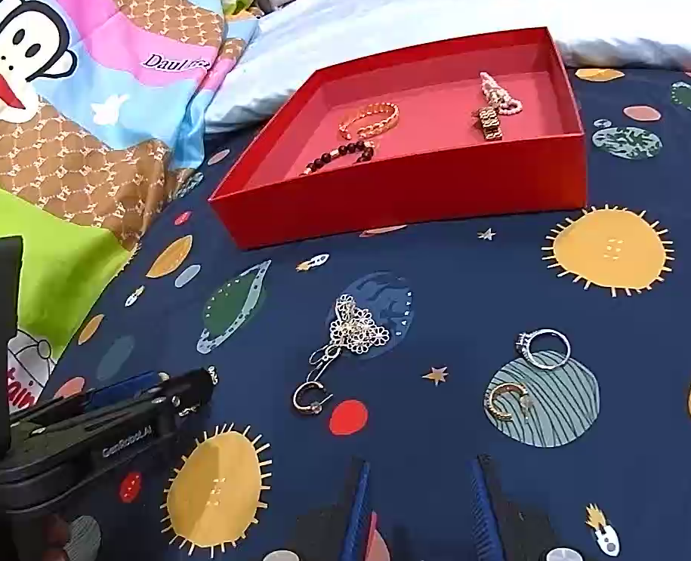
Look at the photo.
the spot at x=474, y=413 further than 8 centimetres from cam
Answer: yes
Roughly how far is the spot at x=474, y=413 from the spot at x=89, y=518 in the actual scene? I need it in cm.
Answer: 23.2 centimetres
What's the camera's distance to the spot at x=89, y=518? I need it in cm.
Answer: 22.5 centimetres
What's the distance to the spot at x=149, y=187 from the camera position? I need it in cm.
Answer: 49.2 centimetres
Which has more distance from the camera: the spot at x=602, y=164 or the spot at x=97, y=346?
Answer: the spot at x=97, y=346
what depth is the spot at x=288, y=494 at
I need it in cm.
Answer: 19.1 centimetres
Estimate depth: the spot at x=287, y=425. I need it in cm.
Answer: 21.8 centimetres
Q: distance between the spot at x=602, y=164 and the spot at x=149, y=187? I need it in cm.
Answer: 44.8 centimetres
